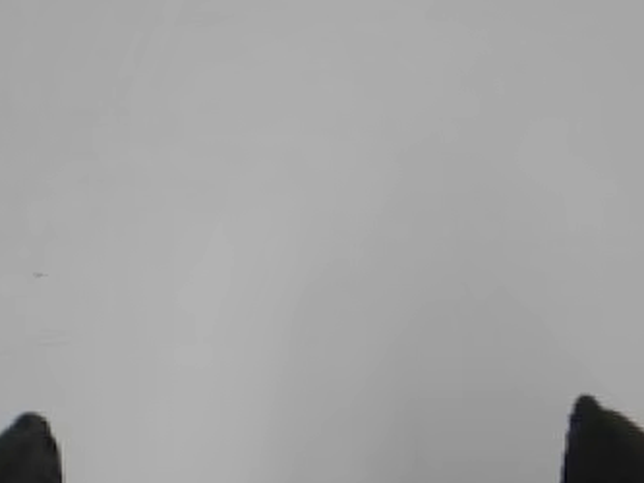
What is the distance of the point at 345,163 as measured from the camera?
449 millimetres

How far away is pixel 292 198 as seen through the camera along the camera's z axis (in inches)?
17.12

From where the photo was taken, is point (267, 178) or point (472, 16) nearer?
point (267, 178)

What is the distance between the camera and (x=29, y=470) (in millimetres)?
104

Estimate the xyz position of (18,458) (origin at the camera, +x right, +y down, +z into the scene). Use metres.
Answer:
(-0.033, 0.024, 0.104)

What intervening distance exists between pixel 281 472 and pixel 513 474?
8.8 cm

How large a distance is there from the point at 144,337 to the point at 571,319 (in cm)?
17.8

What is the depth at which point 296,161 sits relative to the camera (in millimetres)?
449

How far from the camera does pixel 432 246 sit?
0.420 metres

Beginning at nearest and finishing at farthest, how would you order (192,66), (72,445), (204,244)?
1. (72,445)
2. (204,244)
3. (192,66)

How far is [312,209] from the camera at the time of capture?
431 millimetres

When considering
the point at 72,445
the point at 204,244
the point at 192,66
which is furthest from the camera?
the point at 192,66

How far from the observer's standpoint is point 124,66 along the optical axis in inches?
19.03

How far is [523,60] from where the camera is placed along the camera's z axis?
1.622 feet

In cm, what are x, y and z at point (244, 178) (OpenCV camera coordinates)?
(-3.6, -2.9, 44.1)

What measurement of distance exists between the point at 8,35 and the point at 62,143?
8.3 cm

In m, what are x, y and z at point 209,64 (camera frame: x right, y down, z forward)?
(-0.057, -0.090, 0.486)

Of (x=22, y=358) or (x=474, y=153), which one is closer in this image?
(x=22, y=358)

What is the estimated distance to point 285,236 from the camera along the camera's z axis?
0.421 m

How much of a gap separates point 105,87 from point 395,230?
0.165 meters

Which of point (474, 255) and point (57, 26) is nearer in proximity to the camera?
point (474, 255)

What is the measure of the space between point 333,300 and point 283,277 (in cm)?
2.5

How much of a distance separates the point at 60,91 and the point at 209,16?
0.297ft
